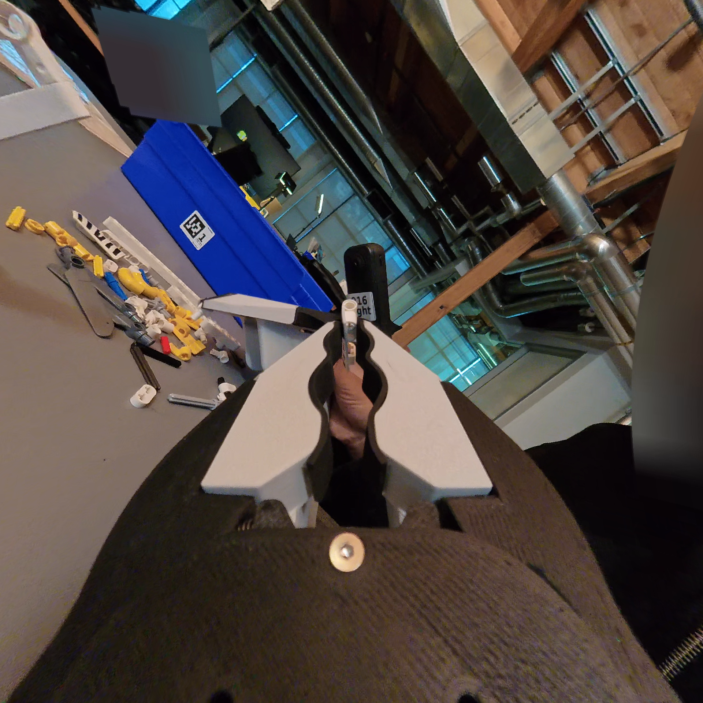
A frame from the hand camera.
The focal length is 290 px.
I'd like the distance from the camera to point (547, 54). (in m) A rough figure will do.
Approximately 2.4 m.
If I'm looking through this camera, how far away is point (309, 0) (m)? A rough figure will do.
That's 3.9 m.
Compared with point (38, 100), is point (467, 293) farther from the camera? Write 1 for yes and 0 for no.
1
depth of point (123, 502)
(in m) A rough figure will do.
0.1 m.
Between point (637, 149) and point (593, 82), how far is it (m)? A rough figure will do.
My estimate is 0.7 m.
